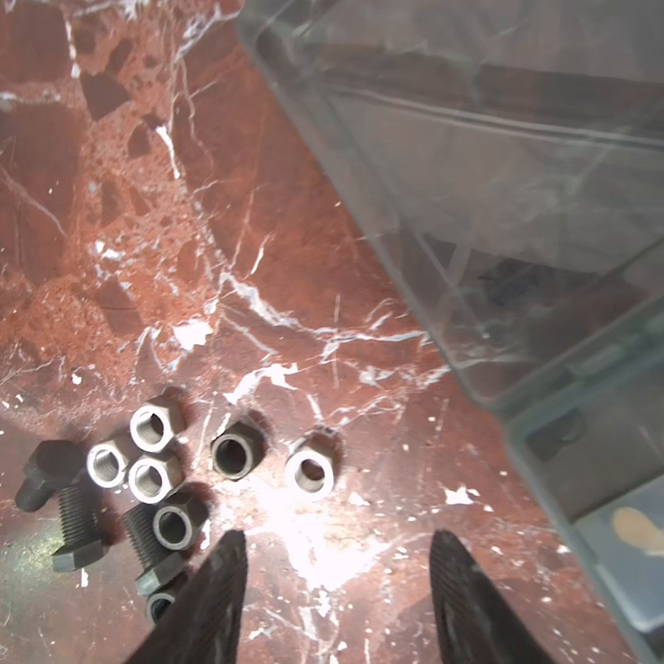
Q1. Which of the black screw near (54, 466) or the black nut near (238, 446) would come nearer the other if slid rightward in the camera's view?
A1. the black screw

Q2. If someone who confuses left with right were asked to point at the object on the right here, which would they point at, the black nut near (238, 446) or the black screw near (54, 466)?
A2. the black screw

